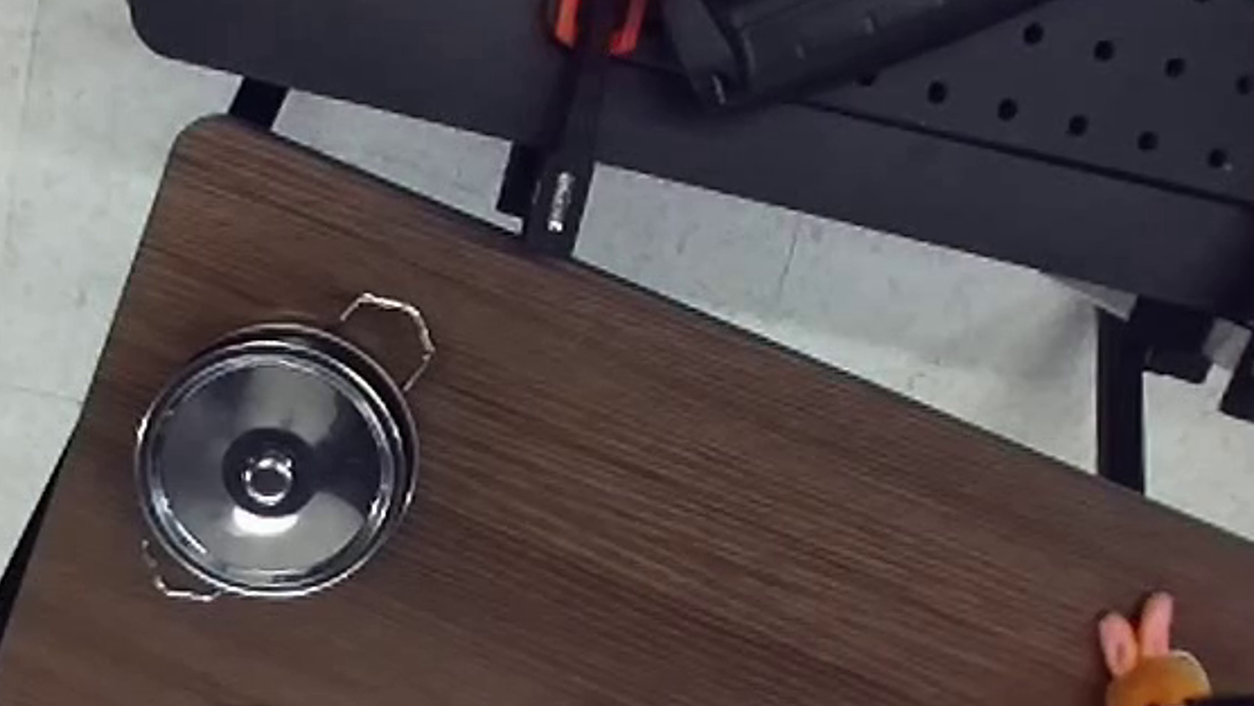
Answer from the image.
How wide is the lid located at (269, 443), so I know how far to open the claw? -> approximately 0.094 meters
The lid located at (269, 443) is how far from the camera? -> approximately 0.577 meters
